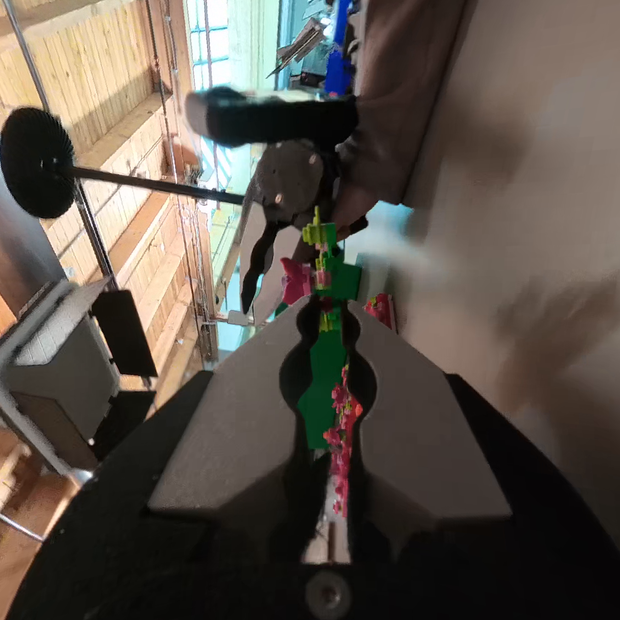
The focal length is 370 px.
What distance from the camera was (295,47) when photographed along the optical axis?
1727mm

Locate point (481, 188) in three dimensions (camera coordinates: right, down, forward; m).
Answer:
(0.079, -0.055, 0.172)

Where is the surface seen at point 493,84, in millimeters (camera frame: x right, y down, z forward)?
(87, -104, 179)

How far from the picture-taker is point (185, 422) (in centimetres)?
8.0

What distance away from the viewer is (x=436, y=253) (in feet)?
0.716

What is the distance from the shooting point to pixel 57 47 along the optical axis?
12.741ft

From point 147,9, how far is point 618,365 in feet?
20.832

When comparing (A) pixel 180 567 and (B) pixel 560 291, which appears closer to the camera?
(A) pixel 180 567

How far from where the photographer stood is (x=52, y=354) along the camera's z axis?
1.491ft

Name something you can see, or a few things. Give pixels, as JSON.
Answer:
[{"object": "green lego plate", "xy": [325, 380]}]

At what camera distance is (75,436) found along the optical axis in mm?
512

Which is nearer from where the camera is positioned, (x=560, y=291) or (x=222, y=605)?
(x=222, y=605)

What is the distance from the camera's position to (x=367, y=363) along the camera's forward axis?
97 millimetres

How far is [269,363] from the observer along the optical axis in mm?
98

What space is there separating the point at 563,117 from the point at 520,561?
13.0cm

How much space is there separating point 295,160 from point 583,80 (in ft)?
0.674

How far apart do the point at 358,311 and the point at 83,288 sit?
57.7cm
